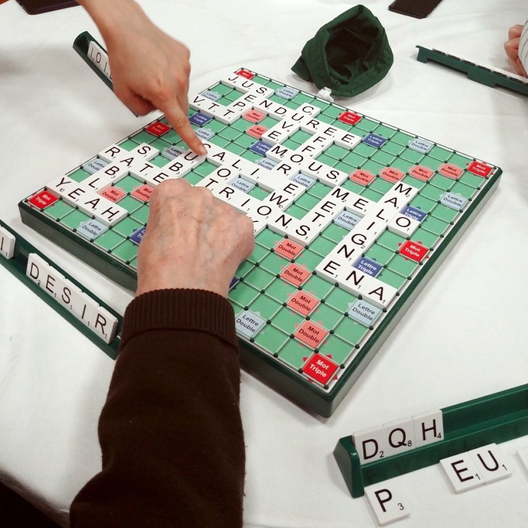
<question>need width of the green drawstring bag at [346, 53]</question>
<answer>4.3 inches</answer>
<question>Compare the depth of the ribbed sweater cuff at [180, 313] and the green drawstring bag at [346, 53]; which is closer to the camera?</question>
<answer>the ribbed sweater cuff</answer>
